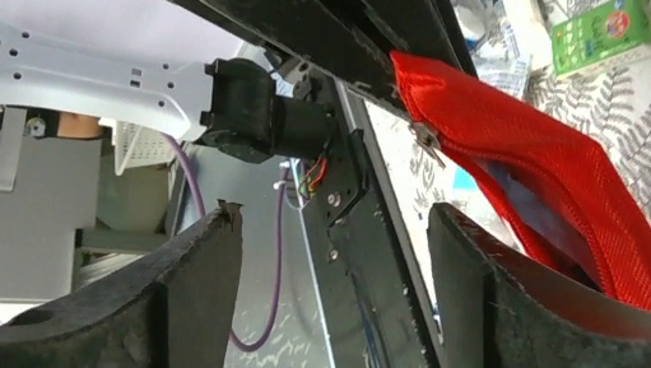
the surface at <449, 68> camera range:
0.15 m
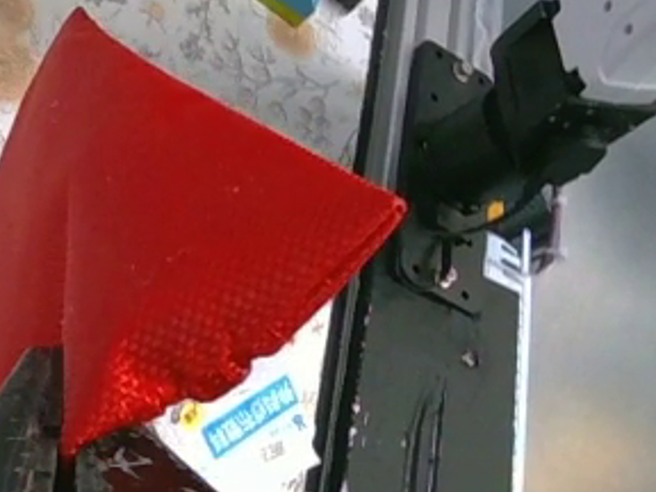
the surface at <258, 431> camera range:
0.51 m
